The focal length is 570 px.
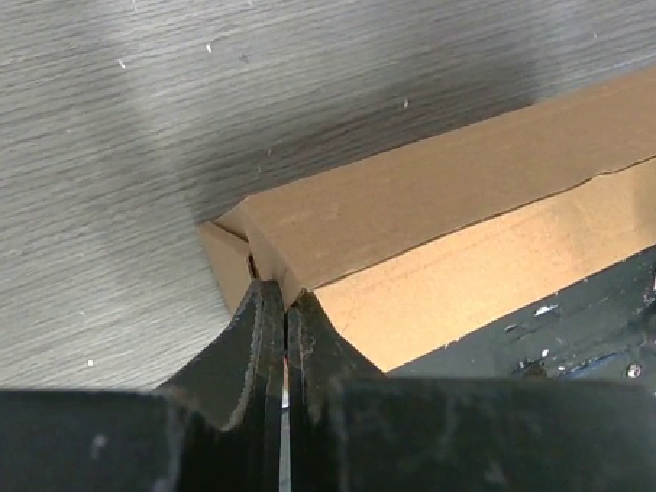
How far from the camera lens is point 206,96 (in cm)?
22.9

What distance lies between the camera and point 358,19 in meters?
0.246

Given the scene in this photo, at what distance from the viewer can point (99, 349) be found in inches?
9.40

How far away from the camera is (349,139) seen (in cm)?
26.0

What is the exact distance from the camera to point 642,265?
1.184ft

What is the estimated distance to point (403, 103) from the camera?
0.871ft

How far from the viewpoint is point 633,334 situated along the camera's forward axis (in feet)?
1.229

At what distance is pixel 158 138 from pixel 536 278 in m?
0.151

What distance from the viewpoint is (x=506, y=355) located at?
0.334 meters

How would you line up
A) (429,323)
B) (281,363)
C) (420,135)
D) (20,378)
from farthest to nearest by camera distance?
(420,135)
(20,378)
(429,323)
(281,363)

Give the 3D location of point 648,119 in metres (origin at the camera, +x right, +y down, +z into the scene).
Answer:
(0.101, -0.040, 0.183)

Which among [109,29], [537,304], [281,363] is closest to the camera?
[281,363]

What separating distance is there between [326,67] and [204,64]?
0.053 meters

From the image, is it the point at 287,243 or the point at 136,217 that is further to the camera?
the point at 136,217

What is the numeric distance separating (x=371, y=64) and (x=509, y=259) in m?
0.117

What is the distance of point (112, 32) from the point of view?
0.208m

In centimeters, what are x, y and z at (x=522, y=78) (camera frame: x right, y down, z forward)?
(9.7, -8.4, 28.9)

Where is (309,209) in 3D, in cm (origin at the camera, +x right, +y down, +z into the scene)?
(-0.5, -1.0, 15.7)

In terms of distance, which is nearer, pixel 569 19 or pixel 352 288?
pixel 352 288

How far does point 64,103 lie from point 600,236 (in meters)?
0.199

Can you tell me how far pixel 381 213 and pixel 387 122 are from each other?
0.121 meters

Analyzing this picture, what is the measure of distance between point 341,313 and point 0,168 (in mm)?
142

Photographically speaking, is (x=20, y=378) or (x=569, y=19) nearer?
(x=20, y=378)
